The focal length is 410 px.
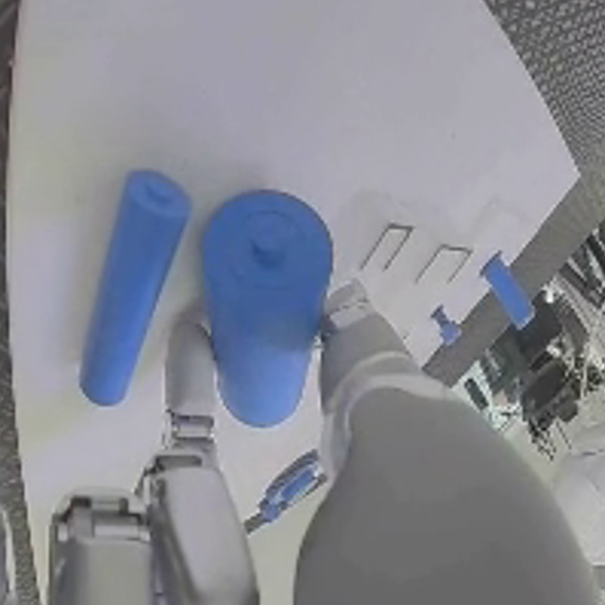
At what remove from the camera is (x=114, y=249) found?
0.08 m

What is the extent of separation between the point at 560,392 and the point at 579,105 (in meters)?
1.84

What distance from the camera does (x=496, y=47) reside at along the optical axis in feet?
0.44

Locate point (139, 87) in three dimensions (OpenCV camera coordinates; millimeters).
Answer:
(-29, -34, 72)

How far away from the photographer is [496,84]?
0.490 ft

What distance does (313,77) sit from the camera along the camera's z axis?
0.320 feet

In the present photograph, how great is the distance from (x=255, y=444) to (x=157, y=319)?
145mm

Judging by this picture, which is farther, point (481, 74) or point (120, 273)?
point (481, 74)

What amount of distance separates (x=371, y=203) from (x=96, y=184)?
0.10 m

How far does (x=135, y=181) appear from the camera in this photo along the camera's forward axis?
0.08 metres

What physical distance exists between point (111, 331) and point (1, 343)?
32mm

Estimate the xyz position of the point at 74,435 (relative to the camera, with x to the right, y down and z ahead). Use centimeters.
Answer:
(-7.6, 3.2, 11.9)

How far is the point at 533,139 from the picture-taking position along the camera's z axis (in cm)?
20.7

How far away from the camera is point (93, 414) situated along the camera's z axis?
4.68 inches

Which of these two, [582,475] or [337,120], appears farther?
[582,475]

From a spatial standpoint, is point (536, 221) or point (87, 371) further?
point (536, 221)

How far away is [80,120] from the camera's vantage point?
2.67 inches

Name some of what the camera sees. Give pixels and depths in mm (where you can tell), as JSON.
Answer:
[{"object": "thick blue cylinder", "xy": [264, 300]}, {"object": "thinner blue rod", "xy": [132, 282], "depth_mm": 82}]
